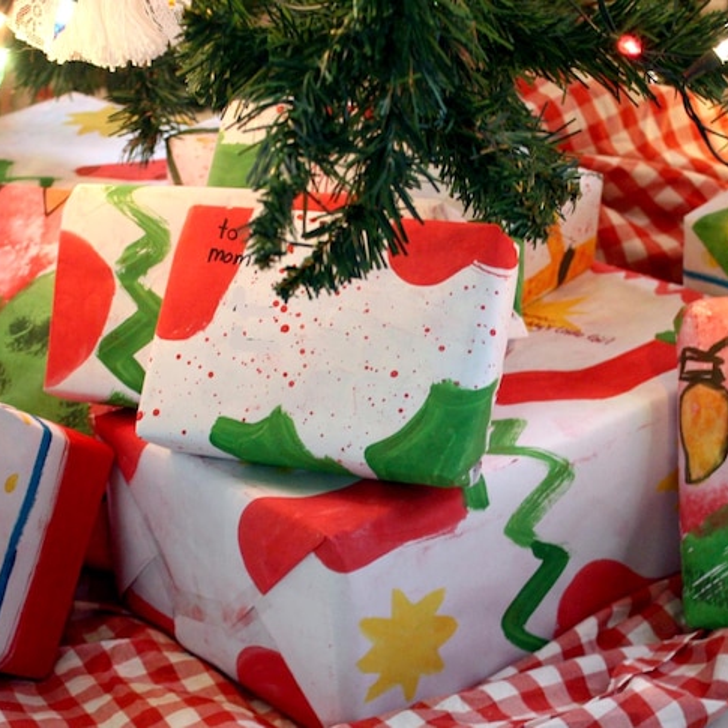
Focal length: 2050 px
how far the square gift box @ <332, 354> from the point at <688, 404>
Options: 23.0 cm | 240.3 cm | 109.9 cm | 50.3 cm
23.0 cm
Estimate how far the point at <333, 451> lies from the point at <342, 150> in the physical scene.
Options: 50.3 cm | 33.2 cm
33.2 cm
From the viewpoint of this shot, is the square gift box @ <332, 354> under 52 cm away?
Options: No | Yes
No
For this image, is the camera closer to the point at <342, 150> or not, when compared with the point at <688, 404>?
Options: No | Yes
Yes
